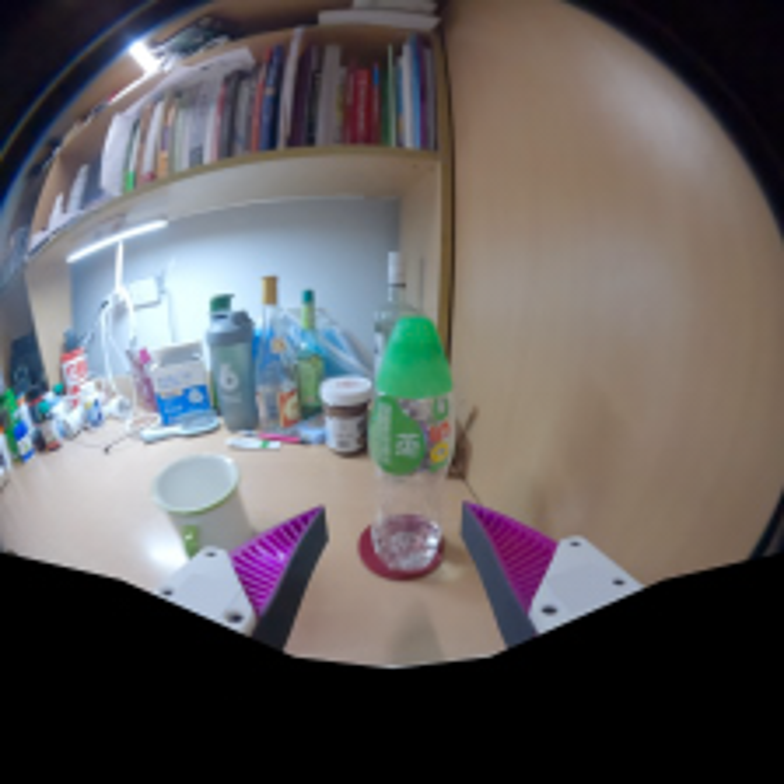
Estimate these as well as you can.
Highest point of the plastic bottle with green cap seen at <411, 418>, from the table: 9.2 inches
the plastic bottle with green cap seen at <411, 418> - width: 2.2 inches
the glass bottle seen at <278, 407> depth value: 19.9 inches
